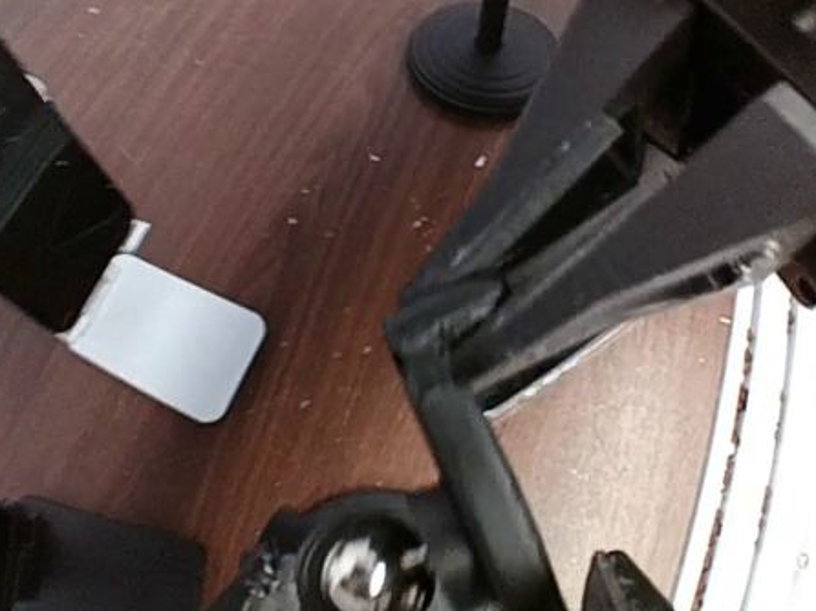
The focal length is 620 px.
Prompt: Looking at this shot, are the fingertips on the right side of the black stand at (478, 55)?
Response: no

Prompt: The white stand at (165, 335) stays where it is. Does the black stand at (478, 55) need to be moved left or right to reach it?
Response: left

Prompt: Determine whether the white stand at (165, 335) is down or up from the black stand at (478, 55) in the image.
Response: down

